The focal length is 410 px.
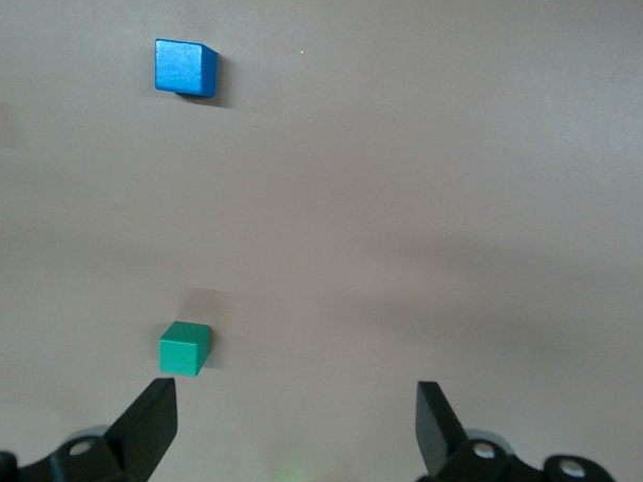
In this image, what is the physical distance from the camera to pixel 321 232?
0.511 m

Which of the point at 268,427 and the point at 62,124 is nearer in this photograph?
the point at 62,124

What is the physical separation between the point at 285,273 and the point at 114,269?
22.6 centimetres

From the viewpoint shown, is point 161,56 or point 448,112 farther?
point 448,112

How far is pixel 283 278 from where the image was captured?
530mm

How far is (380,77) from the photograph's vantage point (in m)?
0.458

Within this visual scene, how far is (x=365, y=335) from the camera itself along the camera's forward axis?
1.797ft

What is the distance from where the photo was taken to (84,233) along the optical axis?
1.723 feet

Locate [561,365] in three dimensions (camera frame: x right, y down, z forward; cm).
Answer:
(32.6, 17.0, 54.6)

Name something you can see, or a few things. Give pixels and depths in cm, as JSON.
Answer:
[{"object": "green cube", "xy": [185, 349], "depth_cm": 51.0}, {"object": "blue block", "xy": [185, 68], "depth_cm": 42.0}]

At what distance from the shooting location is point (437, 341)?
545 mm

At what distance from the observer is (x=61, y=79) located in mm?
474

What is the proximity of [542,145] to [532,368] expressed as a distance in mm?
300

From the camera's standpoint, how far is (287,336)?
0.554 meters

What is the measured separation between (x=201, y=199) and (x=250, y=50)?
184 mm

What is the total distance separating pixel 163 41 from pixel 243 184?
6.73 inches

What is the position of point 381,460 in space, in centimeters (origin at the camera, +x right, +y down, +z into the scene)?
(9.0, 32.8, 60.4)

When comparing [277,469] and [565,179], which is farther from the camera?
[277,469]
